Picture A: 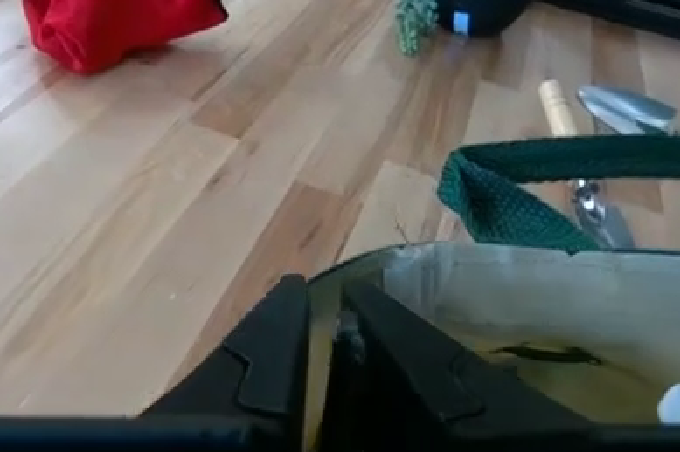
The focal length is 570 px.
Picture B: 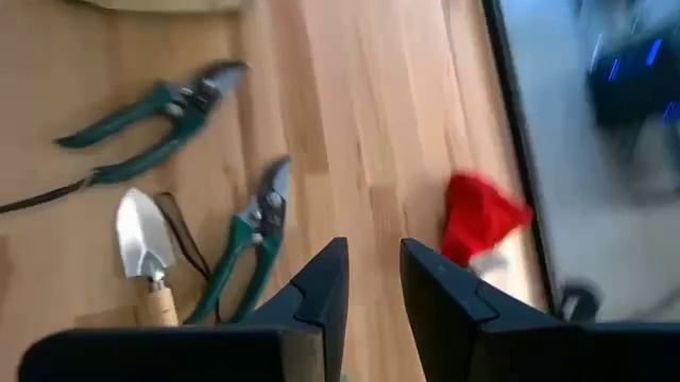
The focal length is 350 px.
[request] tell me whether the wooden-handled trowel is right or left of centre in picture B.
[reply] Left
